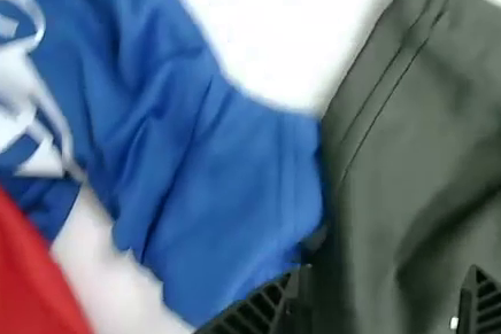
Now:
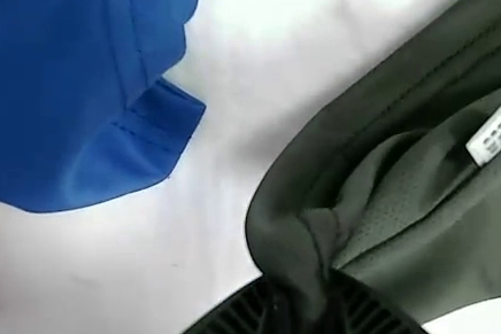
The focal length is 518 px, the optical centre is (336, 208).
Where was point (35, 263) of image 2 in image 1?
out of view
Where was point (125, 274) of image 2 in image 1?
out of view
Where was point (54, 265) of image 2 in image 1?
out of view
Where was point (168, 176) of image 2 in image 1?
hidden
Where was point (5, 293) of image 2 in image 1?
out of view
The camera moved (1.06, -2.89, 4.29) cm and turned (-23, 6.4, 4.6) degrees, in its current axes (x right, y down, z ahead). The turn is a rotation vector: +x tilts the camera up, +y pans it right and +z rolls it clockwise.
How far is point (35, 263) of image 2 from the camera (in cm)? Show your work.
In image 1: out of view, so can't triangulate
Depth by eye ≈ 18.3 cm
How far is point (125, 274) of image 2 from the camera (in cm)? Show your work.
In image 1: out of view, so can't triangulate
Depth by eye ≈ 18.6 cm
